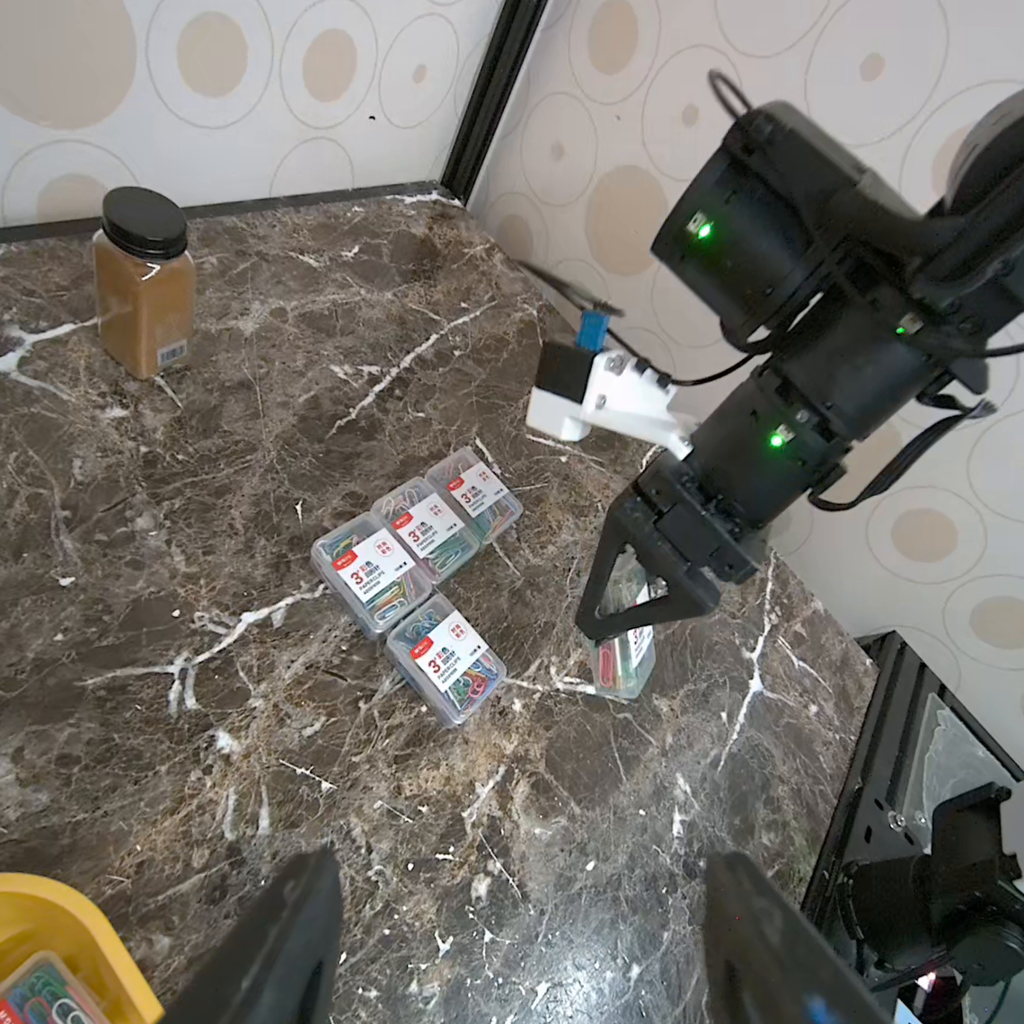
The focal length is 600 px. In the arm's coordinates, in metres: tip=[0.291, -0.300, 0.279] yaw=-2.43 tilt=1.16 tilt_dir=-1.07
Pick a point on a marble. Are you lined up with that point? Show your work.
Marble: at (80, 690)
Spot straight below the gripper: (276, 972)
Error right in the image ≈ -0.123 m
Error up in the image ≈ 0.110 m
Image right, in the arm's axes = (cos(yaw), sin(yaw)) = (cos(-2.43), sin(-2.43)) = (-0.757, -0.653)
Image up, in the arm's axes = (-sin(yaw), cos(yaw)) = (0.653, -0.757)
Move = error right × image right + error up × image up = -0.123 × (-0.757, -0.653) + 0.110 × (0.653, -0.757) = (0.165, -0.003) m
Target = tip + move = (0.291, -0.300) + (0.165, -0.003) = (0.456, -0.303) m
Distance to move = √(0.165² + (-0.003)²) = 0.165 m
Lined up (within 0.02 m)? 0.165 ≥ 0.02, so no
